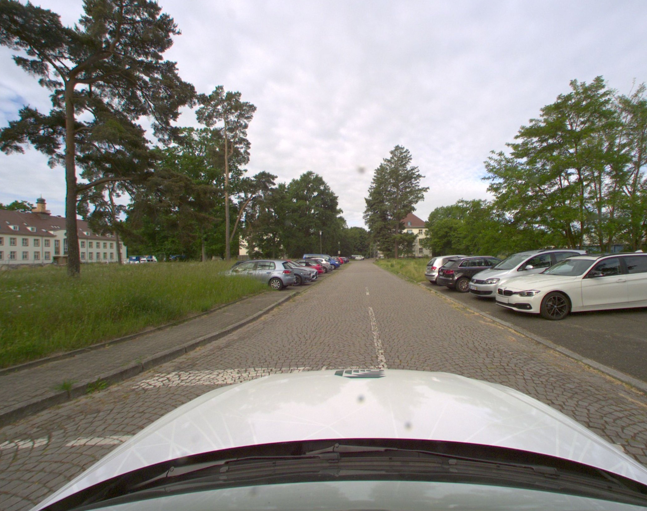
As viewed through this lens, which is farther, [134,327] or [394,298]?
[394,298]

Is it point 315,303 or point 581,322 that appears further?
point 315,303

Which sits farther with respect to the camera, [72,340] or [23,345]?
[72,340]

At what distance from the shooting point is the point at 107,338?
5917 millimetres

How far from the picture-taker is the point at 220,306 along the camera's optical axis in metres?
9.43

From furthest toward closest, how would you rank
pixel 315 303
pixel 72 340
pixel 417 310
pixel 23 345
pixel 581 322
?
1. pixel 315 303
2. pixel 417 310
3. pixel 581 322
4. pixel 72 340
5. pixel 23 345

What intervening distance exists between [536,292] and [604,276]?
163cm

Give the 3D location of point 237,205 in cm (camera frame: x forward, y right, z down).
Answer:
(7134, -1916, -1122)

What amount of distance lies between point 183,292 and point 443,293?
959 cm

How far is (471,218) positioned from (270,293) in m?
12.9

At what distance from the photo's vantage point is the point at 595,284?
20.8 feet

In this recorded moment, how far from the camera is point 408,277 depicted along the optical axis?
20.4 metres

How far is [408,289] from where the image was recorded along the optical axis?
1382cm

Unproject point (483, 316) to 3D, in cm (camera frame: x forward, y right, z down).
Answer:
(768, 430, 160)

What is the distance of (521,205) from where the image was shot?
611 inches

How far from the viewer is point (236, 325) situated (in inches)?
287

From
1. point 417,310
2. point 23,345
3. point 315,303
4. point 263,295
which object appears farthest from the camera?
point 263,295

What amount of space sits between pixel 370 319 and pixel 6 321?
6484 mm

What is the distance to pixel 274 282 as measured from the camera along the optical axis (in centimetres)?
1460

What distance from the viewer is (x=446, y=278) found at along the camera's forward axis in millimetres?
12075

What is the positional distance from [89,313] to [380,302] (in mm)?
7301

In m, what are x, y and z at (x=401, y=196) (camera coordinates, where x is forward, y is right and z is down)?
(76.77, 20.47, -15.27)

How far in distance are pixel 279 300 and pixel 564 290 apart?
27.6 ft
